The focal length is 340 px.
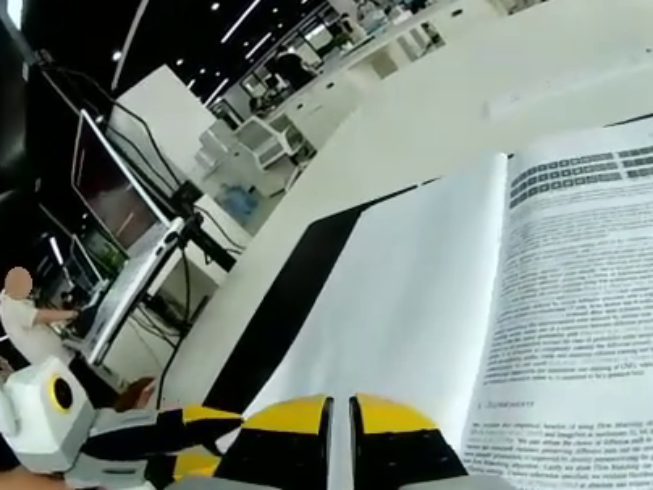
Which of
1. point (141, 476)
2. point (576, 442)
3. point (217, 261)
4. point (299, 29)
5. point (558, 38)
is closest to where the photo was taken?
point (576, 442)

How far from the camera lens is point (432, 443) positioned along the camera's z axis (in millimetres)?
74

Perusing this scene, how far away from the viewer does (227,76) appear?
4943 mm

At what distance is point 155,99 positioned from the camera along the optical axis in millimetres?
3932

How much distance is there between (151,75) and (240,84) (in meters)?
1.501

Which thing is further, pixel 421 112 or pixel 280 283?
pixel 421 112

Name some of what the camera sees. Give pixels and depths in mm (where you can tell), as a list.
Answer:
- blank page [400, 291]: 250 mm
- printed page [626, 324]

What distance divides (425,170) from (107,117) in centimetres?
508.1

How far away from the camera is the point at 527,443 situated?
109 mm

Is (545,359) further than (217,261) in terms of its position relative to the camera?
No

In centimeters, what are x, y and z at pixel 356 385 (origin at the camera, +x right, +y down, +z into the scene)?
(2.0, 9.3, 21.1)

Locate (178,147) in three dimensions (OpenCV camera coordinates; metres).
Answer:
(-1.913, -1.257, 3.998)

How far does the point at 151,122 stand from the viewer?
3.837m

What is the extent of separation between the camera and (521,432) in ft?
0.376

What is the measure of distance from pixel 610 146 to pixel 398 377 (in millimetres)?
228

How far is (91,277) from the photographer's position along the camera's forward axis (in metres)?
1.250

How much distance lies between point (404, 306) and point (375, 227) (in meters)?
0.133

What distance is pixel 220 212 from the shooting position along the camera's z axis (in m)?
2.047
